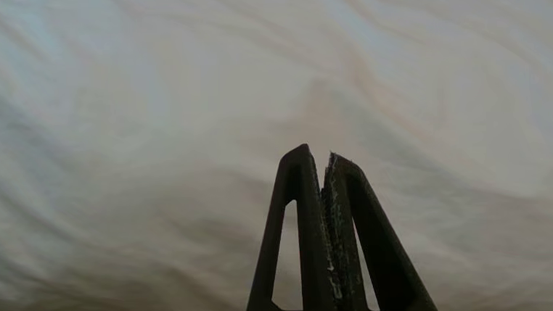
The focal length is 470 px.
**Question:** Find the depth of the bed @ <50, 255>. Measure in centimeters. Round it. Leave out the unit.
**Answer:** 37

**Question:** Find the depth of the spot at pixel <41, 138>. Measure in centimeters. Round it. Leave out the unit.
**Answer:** 37

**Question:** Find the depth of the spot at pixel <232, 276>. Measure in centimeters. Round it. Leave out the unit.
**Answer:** 37

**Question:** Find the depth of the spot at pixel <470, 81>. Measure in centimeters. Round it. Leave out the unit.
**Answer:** 39

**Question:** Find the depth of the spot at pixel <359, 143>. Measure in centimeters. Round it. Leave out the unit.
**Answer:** 36

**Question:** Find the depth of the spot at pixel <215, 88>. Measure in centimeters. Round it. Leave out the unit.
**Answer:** 38

